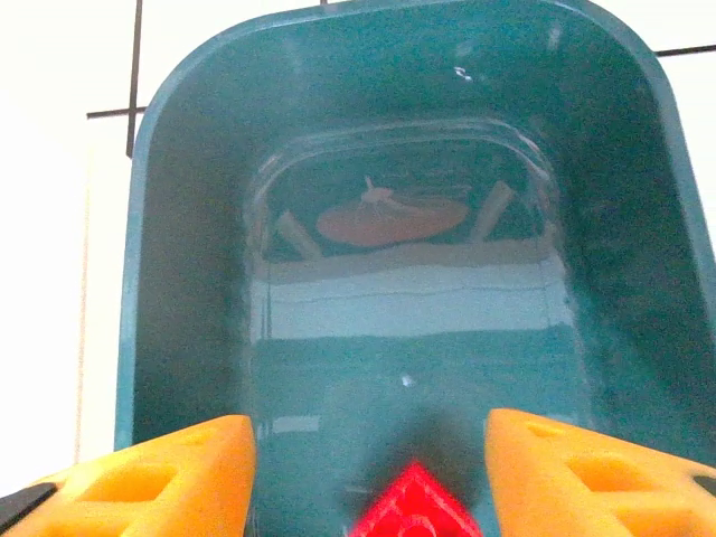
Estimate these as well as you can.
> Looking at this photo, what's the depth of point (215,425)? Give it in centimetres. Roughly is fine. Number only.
8
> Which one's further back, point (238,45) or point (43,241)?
point (43,241)
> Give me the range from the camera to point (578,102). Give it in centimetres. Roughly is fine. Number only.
15
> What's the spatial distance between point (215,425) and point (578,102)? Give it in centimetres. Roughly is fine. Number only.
15
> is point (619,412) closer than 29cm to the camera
yes
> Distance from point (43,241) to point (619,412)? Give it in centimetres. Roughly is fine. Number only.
25
